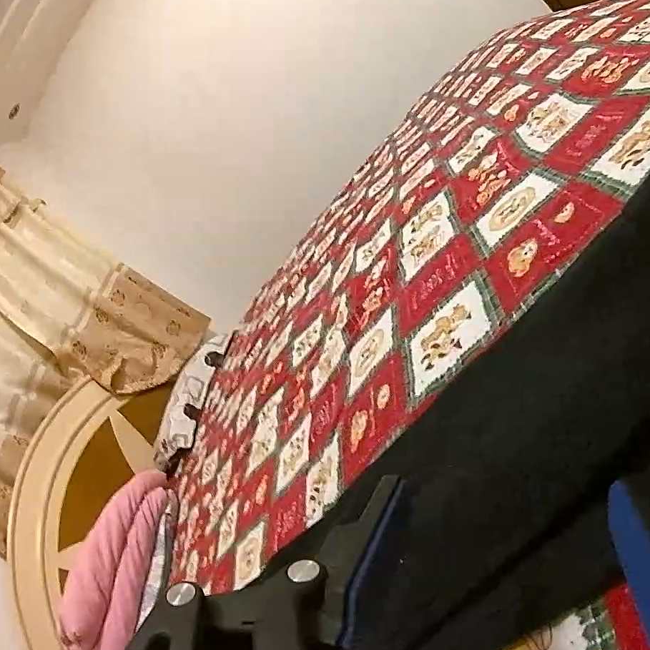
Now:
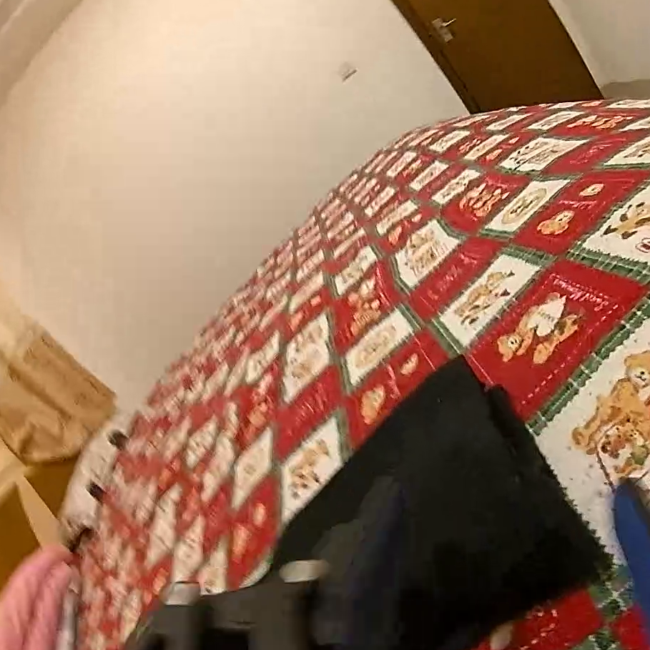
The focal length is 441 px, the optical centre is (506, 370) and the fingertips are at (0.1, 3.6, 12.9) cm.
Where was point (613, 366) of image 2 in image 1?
out of view
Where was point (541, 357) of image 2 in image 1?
out of view
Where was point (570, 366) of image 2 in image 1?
out of view
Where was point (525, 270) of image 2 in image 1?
out of view
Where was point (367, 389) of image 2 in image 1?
[512, 246]
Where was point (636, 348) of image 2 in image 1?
out of view
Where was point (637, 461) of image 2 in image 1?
out of view
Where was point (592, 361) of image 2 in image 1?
out of view
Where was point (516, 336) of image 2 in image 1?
out of view
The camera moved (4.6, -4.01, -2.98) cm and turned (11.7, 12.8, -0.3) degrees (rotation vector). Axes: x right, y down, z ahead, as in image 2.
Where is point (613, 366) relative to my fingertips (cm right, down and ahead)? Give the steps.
In image 1: out of view, so can't triangulate
Estimated depth ≈ 17.5 cm
Right of the camera = (x - centre x) × depth / focal length = (613 - 506) × 17.5 / 441 = 4.2 cm
Down from the camera = (y - centre y) × depth / focal length = (366 - 370) × 17.5 / 441 = -0.2 cm
From the fingertips = (right, down, depth) - fingertips = (4.2, -0.2, 17.5) - (0.1, 3.6, 12.9) = (4.1, -3.8, 4.6) cm
Would the fingertips close on that exact spot? no
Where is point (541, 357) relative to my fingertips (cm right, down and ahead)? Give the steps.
In image 1: out of view, so can't triangulate
Estimated depth ≈ 21.5 cm
Right of the camera = (x - centre x) × depth / focal length = (541 - 506) × 21.5 / 441 = 1.7 cm
Down from the camera = (y - centre y) × depth / focal length = (357 - 370) × 21.5 / 441 = -0.6 cm
From the fingertips = (right, down, depth) - fingertips = (1.7, -0.6, 21.5) - (0.1, 3.6, 12.9) = (1.6, -4.2, 8.6) cm
Would the fingertips close on that exact spot? no
